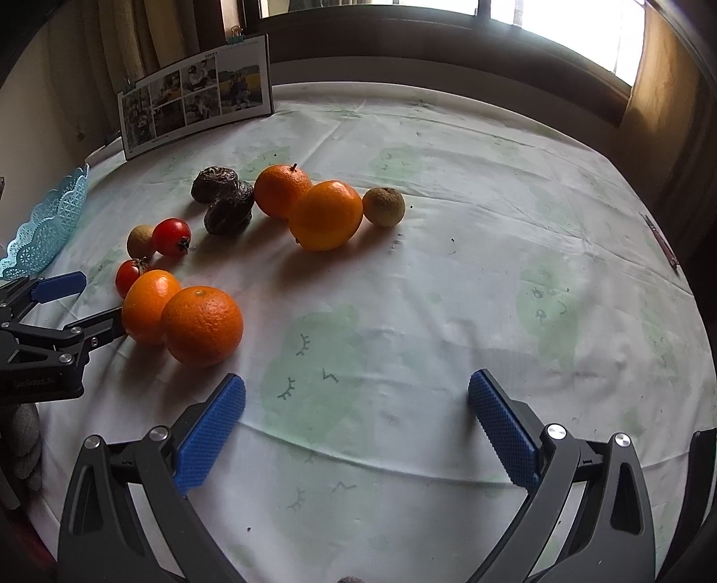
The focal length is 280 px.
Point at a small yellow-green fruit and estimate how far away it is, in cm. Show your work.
Location: (384, 207)
Opposite edges: (384, 187), (384, 227)
Size in pixels = 227 - 187 = 40 px
Physical size ~ 2.4 cm
Depth = focal length * physical size / size in pixels = 280 * 2.4 / 40 = 16.8 cm
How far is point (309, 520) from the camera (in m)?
0.080
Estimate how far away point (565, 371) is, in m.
0.110
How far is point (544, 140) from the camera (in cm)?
29.4
